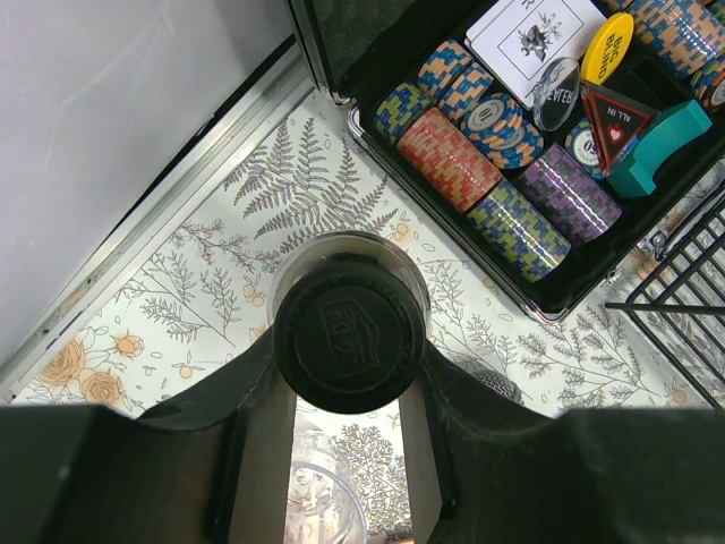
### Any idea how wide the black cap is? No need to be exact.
Around 32mm

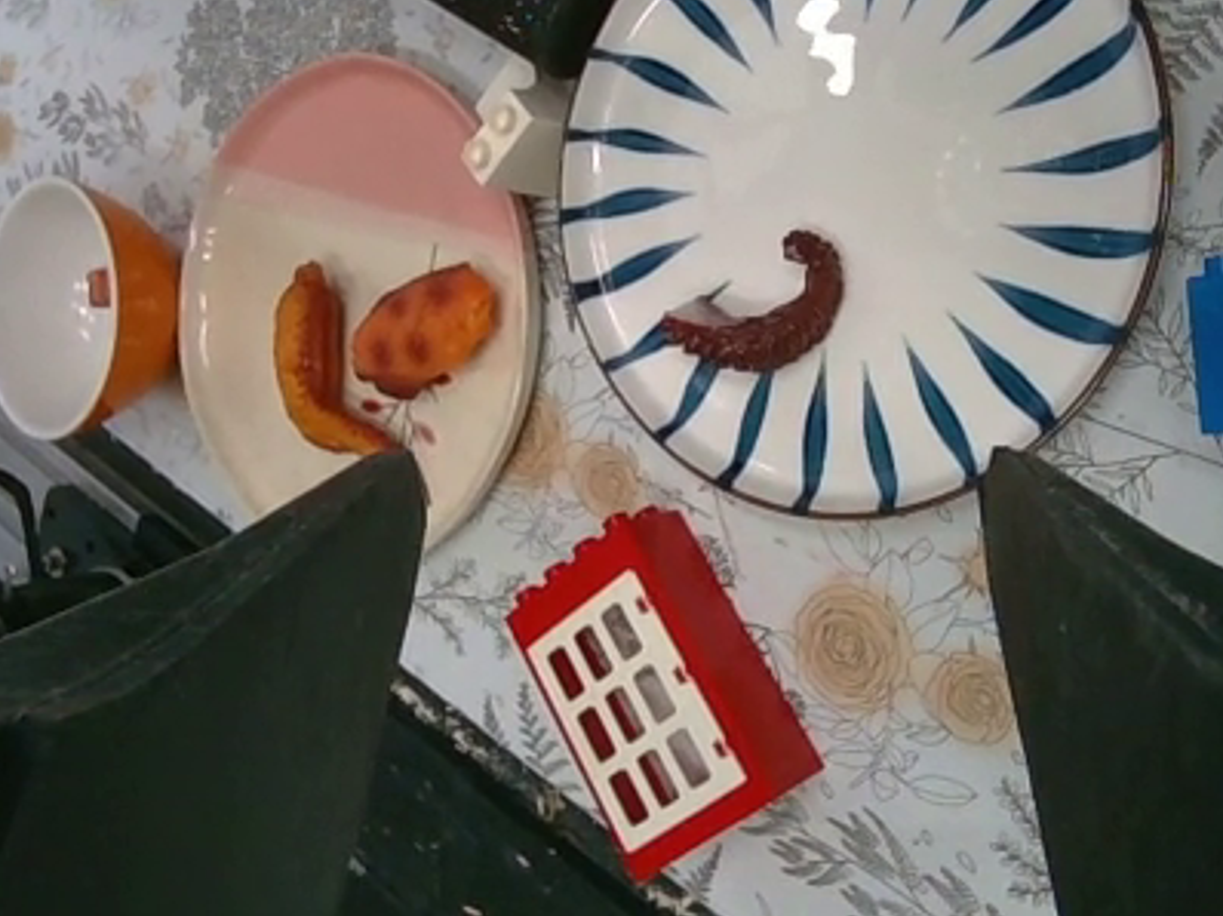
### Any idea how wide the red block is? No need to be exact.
Around 69mm

